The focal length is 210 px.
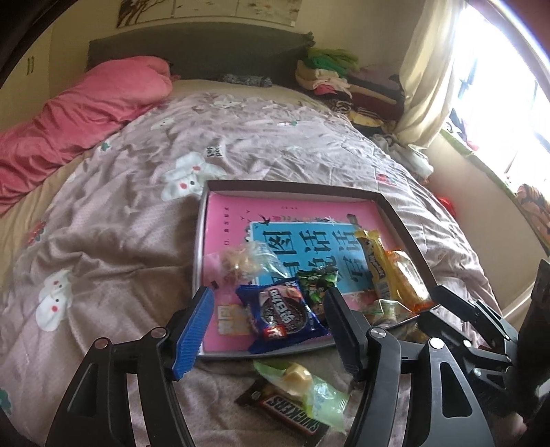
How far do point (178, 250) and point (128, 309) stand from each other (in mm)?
86

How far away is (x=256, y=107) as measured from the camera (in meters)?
0.703

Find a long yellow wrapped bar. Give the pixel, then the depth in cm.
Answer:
[376,266], 23.5 cm

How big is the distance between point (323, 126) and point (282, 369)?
81.8 cm

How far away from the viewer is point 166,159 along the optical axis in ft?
1.131

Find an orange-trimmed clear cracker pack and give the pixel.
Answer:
[407,279]

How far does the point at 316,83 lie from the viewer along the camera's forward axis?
1311mm

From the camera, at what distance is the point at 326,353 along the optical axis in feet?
0.568

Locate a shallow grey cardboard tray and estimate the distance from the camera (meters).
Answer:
(292, 187), 0.318 meters

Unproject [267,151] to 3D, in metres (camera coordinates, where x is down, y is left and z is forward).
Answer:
(-0.189, 0.008, 0.454)

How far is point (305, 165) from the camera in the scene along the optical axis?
0.436 meters

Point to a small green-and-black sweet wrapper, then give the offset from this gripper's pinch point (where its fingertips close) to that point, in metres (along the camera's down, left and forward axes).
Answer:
(318, 287), offset (0.017, -0.048, 0.073)

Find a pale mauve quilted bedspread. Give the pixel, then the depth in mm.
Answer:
(120, 241), 193 mm

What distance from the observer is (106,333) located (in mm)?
137

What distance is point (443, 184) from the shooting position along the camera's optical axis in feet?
4.175

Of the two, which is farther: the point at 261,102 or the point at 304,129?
the point at 261,102

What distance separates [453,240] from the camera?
12.82 inches

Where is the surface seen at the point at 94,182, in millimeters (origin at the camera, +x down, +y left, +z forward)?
(-96, 319, 277)

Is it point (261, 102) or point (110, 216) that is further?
point (261, 102)

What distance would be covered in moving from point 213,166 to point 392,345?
375mm

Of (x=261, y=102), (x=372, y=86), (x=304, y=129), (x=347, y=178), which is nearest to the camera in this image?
(x=347, y=178)

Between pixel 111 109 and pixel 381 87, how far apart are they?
1945 mm

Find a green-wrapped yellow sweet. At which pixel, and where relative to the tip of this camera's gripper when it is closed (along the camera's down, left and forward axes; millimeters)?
[299, 378], offset (78, -23, 8)
